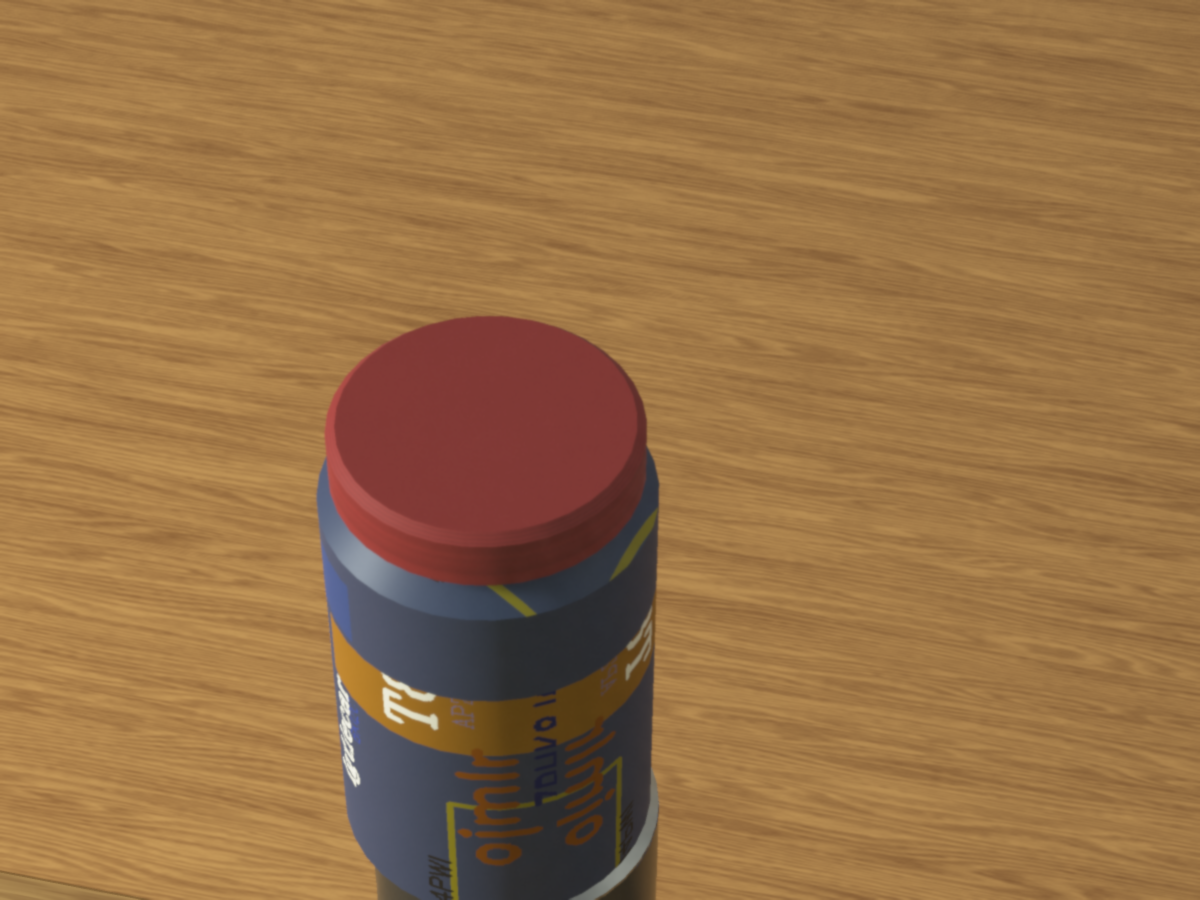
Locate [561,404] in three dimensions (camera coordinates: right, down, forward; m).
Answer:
(-0.008, -0.009, 0.565)

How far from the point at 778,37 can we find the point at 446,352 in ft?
5.533

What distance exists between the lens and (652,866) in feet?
2.168

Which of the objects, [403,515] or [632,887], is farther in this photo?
[632,887]

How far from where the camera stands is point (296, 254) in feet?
6.728

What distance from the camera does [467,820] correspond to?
1.968 feet

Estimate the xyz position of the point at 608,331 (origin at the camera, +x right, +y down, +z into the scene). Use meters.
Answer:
(0.006, -0.082, 1.997)

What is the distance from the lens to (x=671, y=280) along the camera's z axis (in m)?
2.034

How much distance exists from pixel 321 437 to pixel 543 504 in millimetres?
1390

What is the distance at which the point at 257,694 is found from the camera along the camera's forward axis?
177.2 cm

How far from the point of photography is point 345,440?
1.831 ft

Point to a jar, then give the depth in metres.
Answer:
[491,608], 0.553 metres

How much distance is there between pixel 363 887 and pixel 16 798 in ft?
0.722

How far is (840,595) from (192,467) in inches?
17.23

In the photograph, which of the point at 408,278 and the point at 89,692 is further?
the point at 408,278

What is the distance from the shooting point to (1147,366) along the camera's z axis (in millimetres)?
1976

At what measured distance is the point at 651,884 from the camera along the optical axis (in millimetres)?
665
